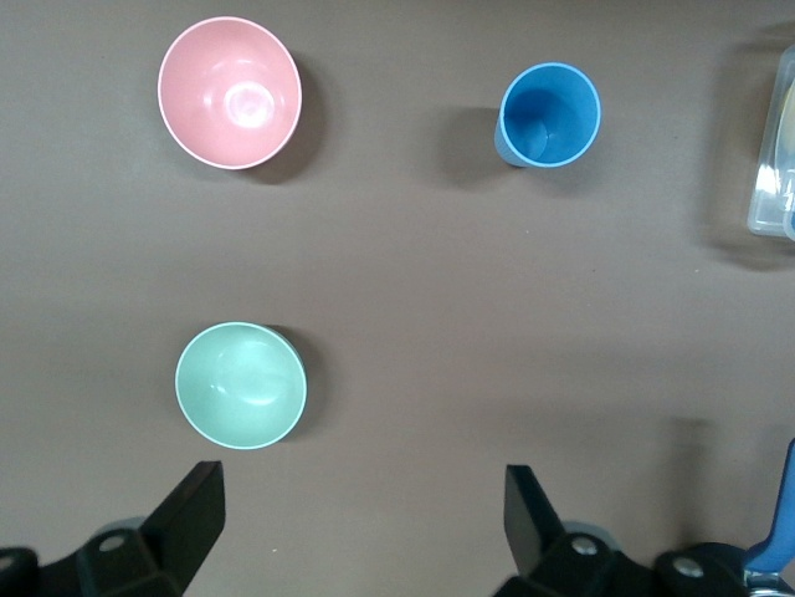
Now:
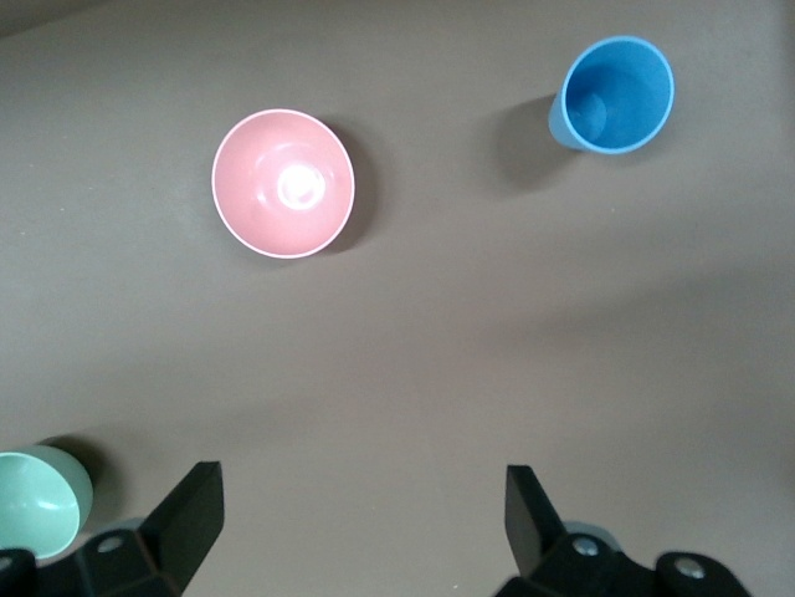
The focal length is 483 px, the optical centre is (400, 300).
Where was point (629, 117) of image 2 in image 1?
[560, 147]
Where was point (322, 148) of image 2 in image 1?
[281, 77]
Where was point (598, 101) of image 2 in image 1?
[541, 128]
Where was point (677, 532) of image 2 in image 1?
[496, 552]
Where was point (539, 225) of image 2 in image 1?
[458, 223]
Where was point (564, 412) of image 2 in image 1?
[428, 406]
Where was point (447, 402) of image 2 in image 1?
[322, 362]
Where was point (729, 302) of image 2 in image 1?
[601, 349]
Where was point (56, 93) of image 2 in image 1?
out of view
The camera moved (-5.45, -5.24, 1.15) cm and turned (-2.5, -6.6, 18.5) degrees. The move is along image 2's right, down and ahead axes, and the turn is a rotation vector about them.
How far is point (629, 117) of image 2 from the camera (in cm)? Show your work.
Match in image 1: (560, 147)
Lens distortion: small
Corrected for the turn = (560, 147) rotated by (2.5, 6.6, -18.5) degrees = (562, 62)
Shift in x = 562 - 629 = -67 px
Pixels from centre = 562 - 400 = 162 px
Depth = (focal length × move right - pixels from centre × move ahead) / shift = (483 × (-5.45) - 162 × 1.15) / (-67) = (-2632.35 - 186.3) / (-67) = -2818.65 / (-67) = 42.1 cm
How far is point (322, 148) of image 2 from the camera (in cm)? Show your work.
Match in image 1: (281, 77)
Lens distortion: small
Corrected for the turn = (281, 77) rotated by (2.5, 6.6, -18.5) degrees = (269, 99)
Shift in x = 269 - 322 = -53 px
Pixels from centre = 269 - 400 = -131 px
Depth = (focal length × move right - pixels from centre × move ahead) / shift = (483 × (-5.45) - (-131) × 1.15) / (-53) = (-2632.35 - (-150.65)) / (-53) = -2481.7 / (-53) = 46.8 cm
